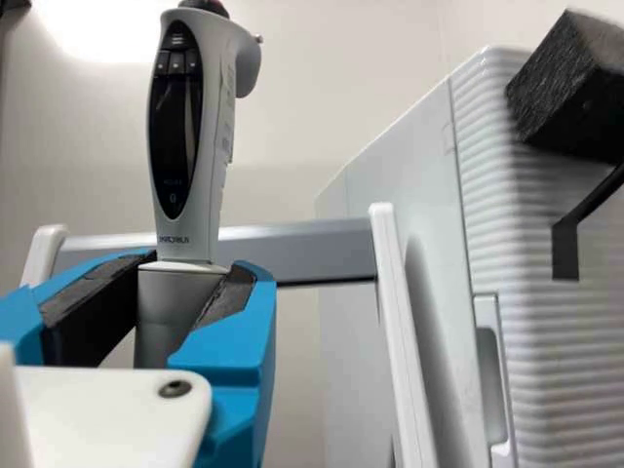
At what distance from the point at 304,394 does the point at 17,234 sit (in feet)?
2.51

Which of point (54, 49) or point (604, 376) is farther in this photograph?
point (54, 49)

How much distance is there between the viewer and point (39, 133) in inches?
41.60

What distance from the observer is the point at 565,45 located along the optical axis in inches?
8.63

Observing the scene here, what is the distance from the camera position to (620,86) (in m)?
0.20

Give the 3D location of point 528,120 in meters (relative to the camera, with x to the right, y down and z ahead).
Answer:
(0.120, -0.063, 0.238)

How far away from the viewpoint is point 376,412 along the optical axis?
39.6 cm

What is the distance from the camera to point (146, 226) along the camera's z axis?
3.312 feet

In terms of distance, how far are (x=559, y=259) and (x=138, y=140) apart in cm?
100.8

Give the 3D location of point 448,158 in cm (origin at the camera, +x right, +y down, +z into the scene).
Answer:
(9.7, -5.4, 30.2)

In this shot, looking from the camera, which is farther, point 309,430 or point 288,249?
point 309,430

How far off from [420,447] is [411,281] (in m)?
0.13

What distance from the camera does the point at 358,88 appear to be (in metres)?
1.10

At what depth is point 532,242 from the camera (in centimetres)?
25.0

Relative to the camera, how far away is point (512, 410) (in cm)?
24.6

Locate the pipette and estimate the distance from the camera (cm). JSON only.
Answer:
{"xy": [190, 146], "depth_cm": 12.2}

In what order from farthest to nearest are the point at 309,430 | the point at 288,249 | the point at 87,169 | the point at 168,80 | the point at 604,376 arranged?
the point at 87,169 → the point at 309,430 → the point at 288,249 → the point at 604,376 → the point at 168,80

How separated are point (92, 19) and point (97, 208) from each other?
1.623 feet
